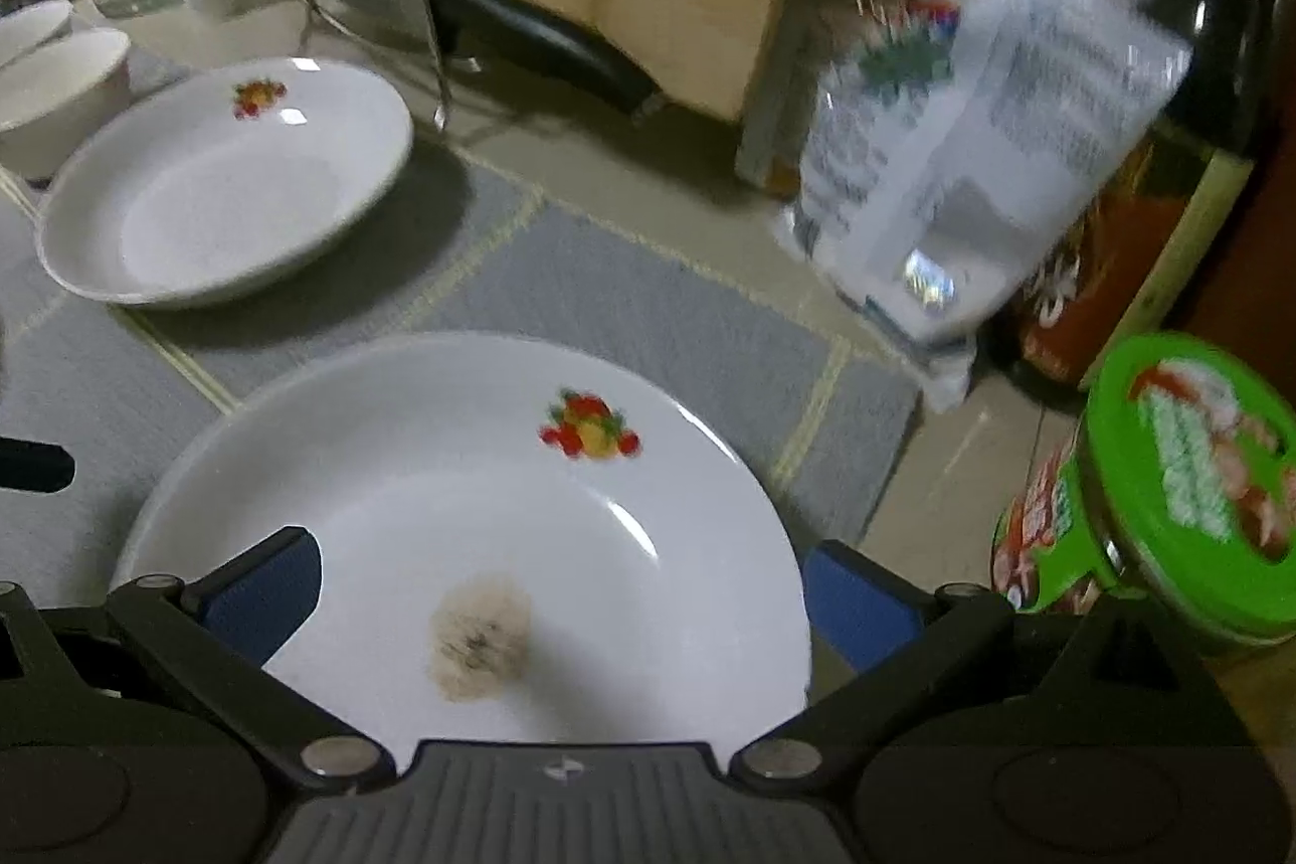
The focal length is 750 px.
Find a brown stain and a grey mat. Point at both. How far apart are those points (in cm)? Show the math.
Brown stain: at (479, 631), depth: about 19.6 cm
Grey mat: at (651, 289), depth: about 28.6 cm
Gap in the image plane: about 11.7 cm
Depth gap = 28.6 - 19.6 = 9.0 cm
Total distance = sqrt(gap in the image plane^2 + depth gap^2) = sqrt(11.7^2 + 9.0^2) = 14.8 cm
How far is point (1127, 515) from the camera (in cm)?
14.1
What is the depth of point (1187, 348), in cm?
17.2
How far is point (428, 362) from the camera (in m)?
0.22
